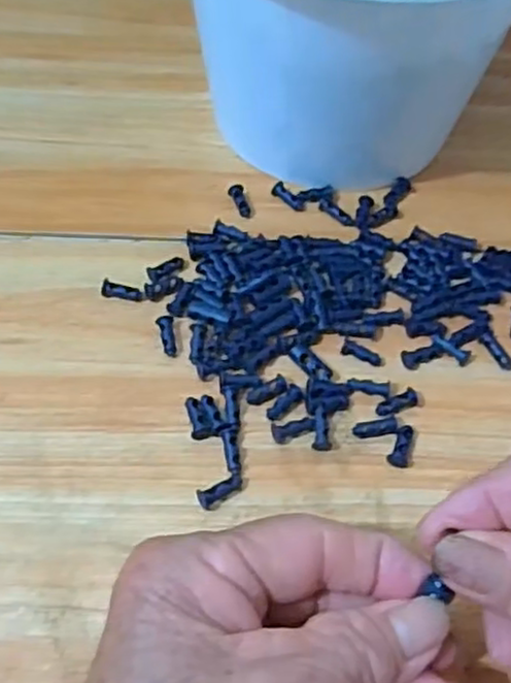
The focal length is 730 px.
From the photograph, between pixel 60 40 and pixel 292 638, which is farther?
pixel 60 40

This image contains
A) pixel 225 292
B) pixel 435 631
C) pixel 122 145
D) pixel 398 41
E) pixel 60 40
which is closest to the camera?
pixel 435 631

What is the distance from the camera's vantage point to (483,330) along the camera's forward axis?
30.1 centimetres

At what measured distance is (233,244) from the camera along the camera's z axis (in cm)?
31.6

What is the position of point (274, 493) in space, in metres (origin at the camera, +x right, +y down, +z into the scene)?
(0.007, 0.055, 0.262)

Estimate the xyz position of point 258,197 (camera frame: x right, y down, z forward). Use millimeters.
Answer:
(1, -67, 337)

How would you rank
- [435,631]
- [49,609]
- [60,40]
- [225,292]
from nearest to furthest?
[435,631] < [49,609] < [225,292] < [60,40]

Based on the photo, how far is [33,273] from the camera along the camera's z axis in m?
0.30

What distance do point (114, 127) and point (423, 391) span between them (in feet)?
0.64

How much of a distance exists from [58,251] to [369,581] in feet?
0.63

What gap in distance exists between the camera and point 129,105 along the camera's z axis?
1.188ft

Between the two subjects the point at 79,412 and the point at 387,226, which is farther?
the point at 387,226

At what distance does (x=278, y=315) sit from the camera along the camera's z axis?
0.30 m

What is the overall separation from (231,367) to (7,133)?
168 millimetres

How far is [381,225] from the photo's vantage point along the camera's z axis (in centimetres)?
32.9

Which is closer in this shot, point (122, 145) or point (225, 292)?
point (225, 292)

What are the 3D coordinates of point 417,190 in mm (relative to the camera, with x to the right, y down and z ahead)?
(78, -72, 346)

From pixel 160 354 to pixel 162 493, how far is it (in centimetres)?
5.8

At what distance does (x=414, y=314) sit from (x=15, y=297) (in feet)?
0.54

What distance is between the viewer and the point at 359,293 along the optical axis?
30.7 cm

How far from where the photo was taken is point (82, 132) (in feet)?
1.15

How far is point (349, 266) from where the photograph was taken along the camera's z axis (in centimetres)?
31.4

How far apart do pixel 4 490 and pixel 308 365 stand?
0.12 meters
